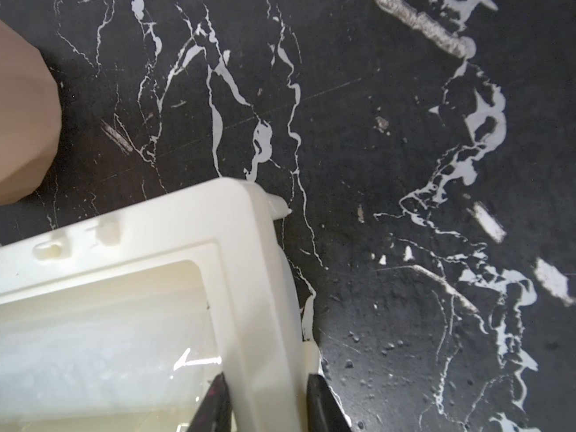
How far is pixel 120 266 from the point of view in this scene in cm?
8.5

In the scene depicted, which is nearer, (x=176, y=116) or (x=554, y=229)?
(x=554, y=229)

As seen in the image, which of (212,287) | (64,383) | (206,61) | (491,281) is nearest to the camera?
(212,287)

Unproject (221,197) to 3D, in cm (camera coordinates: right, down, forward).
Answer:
(-1.8, -0.4, 7.6)

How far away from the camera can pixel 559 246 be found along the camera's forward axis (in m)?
0.131

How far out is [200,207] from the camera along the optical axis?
77mm

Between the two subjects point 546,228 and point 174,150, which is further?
point 174,150

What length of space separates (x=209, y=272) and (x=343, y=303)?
0.088 m

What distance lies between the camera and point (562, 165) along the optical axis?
0.129 metres

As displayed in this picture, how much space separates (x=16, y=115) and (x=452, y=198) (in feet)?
0.741

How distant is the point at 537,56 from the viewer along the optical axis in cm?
13.0

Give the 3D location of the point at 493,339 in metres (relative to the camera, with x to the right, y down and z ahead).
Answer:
(0.092, 0.052, 0.138)

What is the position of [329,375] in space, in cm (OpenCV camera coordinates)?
(2.1, 7.6, 15.1)

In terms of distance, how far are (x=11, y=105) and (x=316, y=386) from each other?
0.197m

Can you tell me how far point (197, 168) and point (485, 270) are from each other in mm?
147

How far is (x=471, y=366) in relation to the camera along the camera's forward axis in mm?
140

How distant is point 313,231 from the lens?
0.149m

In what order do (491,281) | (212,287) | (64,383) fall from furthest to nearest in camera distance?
1. (491,281)
2. (64,383)
3. (212,287)

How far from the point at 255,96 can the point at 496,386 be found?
171mm

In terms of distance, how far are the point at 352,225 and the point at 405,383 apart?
76 mm

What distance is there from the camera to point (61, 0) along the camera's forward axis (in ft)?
0.562

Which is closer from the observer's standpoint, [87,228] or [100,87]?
[87,228]

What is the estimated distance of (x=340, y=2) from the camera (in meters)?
0.143
